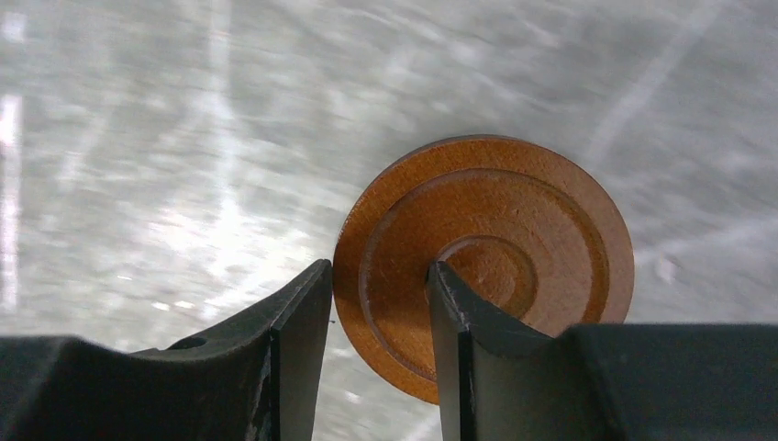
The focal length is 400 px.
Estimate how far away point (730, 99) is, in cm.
13.1
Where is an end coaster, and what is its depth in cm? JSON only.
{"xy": [482, 204], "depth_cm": 13.8}
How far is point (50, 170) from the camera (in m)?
0.159
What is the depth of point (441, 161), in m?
0.136
